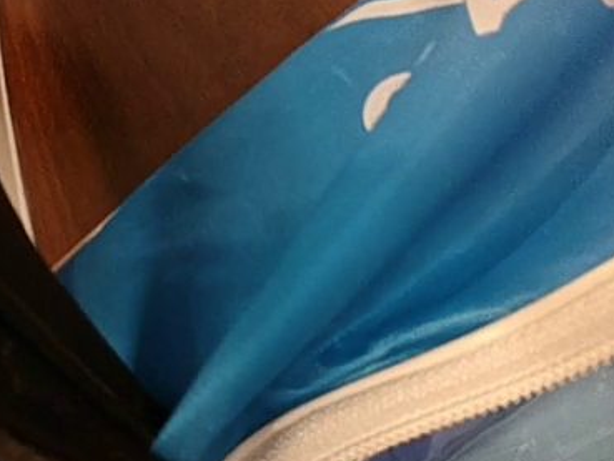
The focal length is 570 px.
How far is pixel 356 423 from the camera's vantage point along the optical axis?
0.226ft

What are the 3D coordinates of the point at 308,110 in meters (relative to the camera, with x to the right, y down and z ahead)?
(0.000, -0.020, 0.095)

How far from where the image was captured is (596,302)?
65mm

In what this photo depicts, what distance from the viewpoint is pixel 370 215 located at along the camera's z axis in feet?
0.23

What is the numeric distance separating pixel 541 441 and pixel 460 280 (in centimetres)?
4.1

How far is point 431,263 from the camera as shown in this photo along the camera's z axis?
72mm

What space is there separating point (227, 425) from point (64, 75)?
168 millimetres

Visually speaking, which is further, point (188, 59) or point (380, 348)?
point (188, 59)

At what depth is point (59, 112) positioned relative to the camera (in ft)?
0.61

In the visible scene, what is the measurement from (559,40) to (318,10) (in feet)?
0.30

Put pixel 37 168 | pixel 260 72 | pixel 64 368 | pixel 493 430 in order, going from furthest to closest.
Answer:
1. pixel 37 168
2. pixel 260 72
3. pixel 493 430
4. pixel 64 368

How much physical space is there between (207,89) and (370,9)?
0.07m

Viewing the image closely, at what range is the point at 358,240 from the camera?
6.9 cm

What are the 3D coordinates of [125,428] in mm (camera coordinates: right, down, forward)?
(-21, 24, 62)

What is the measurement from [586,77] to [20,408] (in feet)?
0.28

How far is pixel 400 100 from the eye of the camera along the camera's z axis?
73 millimetres

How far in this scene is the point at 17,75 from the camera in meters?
0.21

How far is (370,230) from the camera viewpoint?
6.9 cm

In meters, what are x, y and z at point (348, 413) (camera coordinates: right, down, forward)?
(0.006, 0.023, 0.069)

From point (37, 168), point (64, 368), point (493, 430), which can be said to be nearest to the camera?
point (64, 368)

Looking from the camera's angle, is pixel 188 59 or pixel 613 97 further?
pixel 188 59

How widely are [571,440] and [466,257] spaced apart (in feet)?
0.15

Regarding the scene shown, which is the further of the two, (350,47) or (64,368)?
(350,47)
